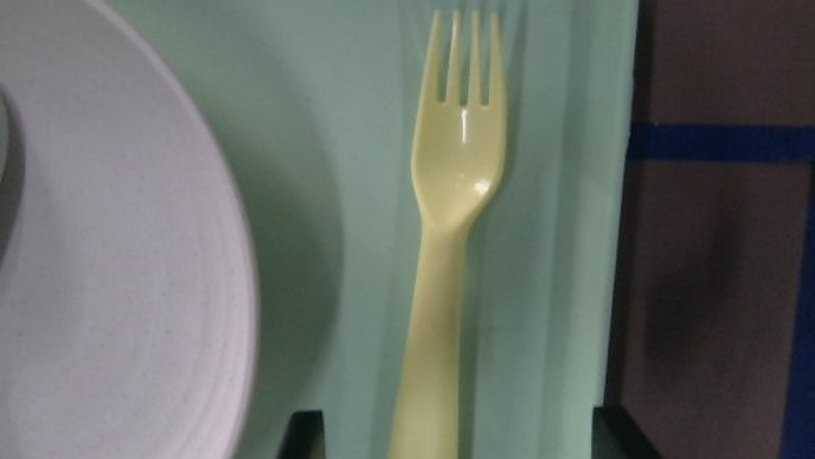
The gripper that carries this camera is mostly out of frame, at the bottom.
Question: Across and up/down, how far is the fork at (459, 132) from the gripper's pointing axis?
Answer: Right 0.2 centimeters and up 7.7 centimeters

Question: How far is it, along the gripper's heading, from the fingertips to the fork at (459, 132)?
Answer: 2.6 centimeters

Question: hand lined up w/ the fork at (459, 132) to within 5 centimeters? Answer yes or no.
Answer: No

